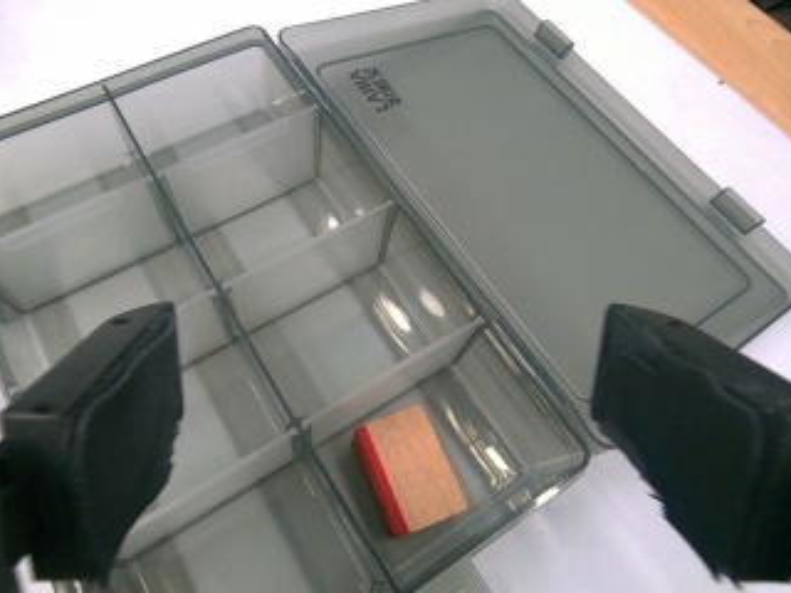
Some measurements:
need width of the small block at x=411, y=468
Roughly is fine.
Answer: 3 cm
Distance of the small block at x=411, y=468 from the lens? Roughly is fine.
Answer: 16 cm
